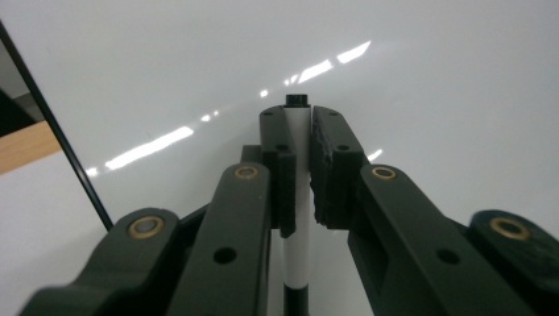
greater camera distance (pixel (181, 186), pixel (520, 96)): Pixel (520, 96).
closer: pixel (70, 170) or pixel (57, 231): Pixel (57, 231).
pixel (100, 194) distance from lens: 4 in.
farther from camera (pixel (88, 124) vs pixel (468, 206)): Pixel (468, 206).
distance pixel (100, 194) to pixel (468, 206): 7 in.
